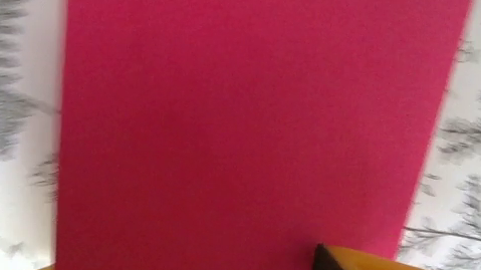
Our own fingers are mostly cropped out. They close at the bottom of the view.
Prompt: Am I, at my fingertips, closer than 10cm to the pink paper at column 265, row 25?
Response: Yes

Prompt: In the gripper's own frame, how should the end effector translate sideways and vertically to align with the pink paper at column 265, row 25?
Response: Right 0.9cm, up 5.4cm

